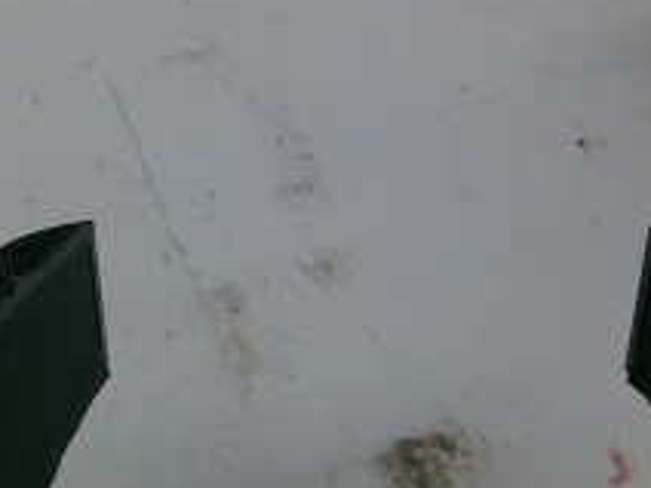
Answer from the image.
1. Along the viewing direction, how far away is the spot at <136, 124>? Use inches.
11.2 inches from the camera.
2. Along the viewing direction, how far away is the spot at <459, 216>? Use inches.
10.1 inches from the camera.
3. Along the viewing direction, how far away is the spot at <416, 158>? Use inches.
10.9 inches from the camera.
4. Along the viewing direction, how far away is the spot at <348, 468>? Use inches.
7.5 inches from the camera.
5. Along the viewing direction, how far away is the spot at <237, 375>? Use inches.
8.2 inches from the camera.
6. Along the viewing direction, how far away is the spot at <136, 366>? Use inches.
8.2 inches from the camera.
